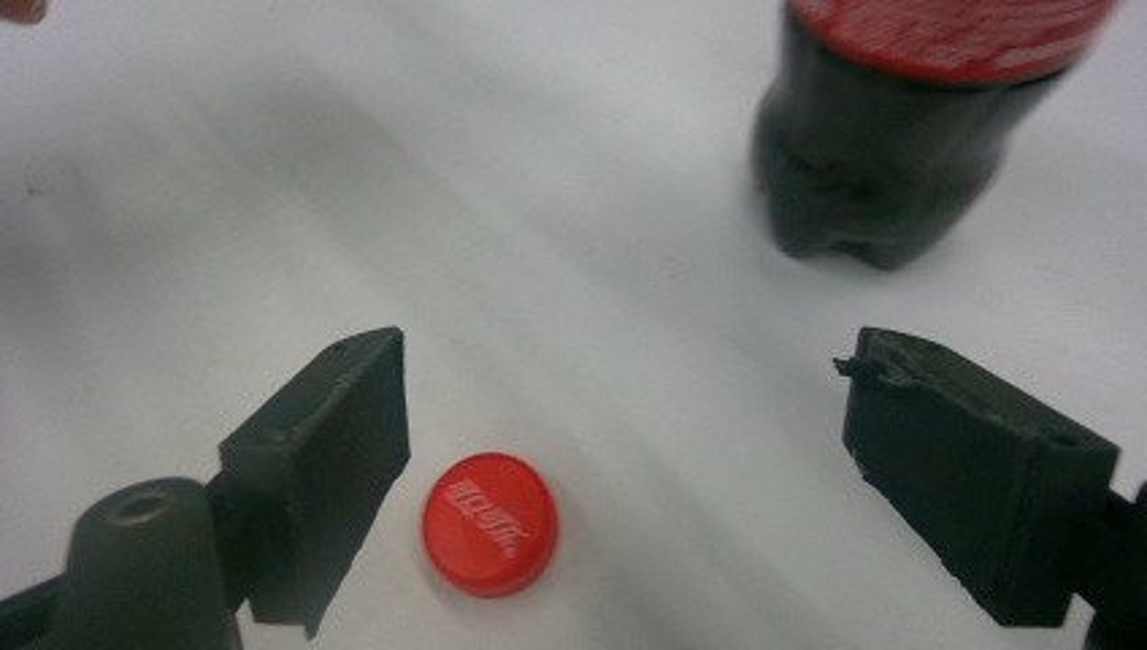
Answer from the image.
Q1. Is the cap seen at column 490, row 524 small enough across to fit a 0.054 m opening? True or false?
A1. true

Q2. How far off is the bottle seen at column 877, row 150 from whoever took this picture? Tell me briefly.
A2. The bottle seen at column 877, row 150 appears at a camera distance of 0.130 m.

